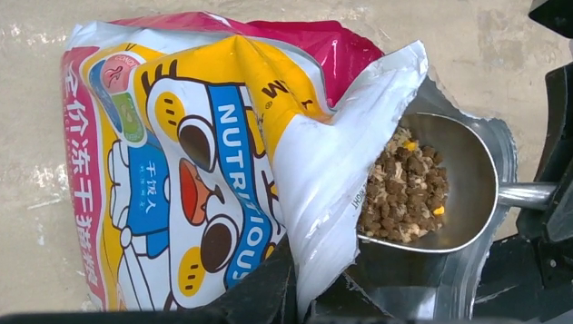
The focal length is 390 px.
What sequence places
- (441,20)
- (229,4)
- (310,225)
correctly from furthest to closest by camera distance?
(441,20) → (229,4) → (310,225)

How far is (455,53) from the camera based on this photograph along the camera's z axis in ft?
1.544

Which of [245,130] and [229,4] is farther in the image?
[229,4]

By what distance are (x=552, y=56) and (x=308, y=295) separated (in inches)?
23.08

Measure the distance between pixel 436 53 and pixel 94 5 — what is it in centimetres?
36.9

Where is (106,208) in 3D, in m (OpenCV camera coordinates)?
(-0.103, 0.027, 0.237)

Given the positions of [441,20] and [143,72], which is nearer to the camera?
[143,72]

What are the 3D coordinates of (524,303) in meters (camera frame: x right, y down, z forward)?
(0.311, 0.186, 0.473)

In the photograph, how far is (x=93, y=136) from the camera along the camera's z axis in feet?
0.789

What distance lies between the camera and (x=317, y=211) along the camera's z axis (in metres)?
0.097

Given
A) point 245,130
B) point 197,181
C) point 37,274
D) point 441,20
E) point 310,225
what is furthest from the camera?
point 441,20

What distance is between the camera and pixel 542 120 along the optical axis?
499 mm

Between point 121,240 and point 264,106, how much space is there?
144mm

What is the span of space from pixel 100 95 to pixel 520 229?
0.861ft

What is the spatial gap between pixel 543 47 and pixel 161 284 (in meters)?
0.560

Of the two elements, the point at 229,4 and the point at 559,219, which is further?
the point at 229,4

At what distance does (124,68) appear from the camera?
201 mm

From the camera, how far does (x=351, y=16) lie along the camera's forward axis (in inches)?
17.33

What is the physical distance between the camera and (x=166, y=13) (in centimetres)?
39.6

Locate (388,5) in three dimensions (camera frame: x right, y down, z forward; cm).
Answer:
(12.0, -18.4, 45.1)

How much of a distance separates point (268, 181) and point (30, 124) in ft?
1.021

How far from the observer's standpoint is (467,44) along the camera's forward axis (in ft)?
1.557

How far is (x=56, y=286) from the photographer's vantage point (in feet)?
1.204
